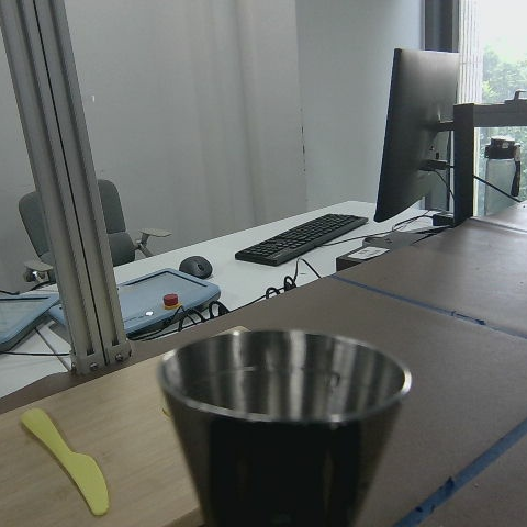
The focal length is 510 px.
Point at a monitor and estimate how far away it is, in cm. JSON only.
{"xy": [425, 76], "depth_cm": 101.0}
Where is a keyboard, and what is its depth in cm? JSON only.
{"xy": [278, 249], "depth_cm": 130.5}
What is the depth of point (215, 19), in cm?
256.1
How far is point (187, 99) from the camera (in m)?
2.769
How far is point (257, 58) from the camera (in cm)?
244.8
